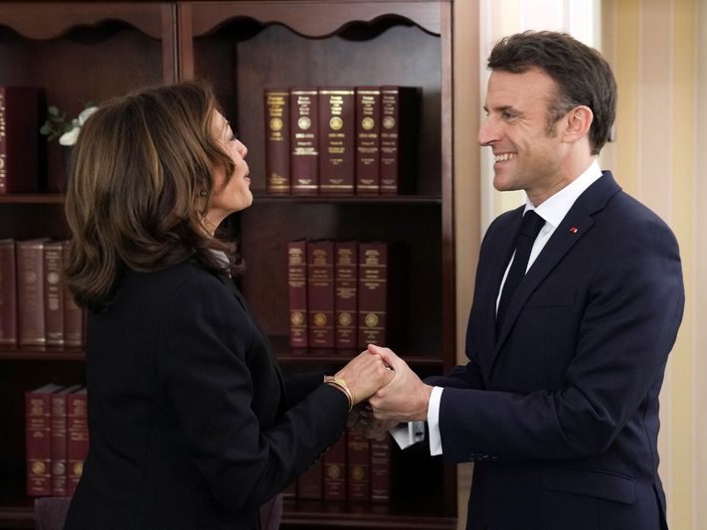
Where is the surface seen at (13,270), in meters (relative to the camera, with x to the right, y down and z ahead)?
(-1.10, 0.02, 3.24)

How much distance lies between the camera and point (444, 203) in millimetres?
2952

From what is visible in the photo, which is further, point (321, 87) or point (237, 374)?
point (321, 87)

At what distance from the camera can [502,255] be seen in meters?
2.23

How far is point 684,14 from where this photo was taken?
3.32 metres

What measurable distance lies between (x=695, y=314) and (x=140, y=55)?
2.09 m

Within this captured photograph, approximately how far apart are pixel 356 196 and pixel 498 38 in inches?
26.1

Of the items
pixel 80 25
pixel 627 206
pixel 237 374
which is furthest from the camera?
pixel 80 25

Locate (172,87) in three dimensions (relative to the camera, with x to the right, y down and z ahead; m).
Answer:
(-0.34, -0.33, 1.86)

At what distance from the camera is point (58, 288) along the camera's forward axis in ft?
10.6

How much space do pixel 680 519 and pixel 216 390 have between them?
92.5 inches

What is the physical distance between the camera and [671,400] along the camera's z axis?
3.43 metres

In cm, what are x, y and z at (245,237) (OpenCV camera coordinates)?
(-38, -10, 348)

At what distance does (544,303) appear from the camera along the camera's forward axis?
2012 millimetres

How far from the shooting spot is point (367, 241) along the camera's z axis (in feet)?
10.5

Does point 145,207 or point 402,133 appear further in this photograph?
point 402,133

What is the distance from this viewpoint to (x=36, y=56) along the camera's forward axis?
350 centimetres

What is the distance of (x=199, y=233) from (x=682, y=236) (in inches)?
83.0

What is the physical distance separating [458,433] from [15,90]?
199 centimetres

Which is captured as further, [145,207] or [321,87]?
[321,87]

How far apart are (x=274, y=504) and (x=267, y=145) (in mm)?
1249

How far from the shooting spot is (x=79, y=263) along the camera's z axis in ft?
5.91

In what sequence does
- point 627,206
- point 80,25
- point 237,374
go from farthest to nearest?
point 80,25 → point 627,206 → point 237,374
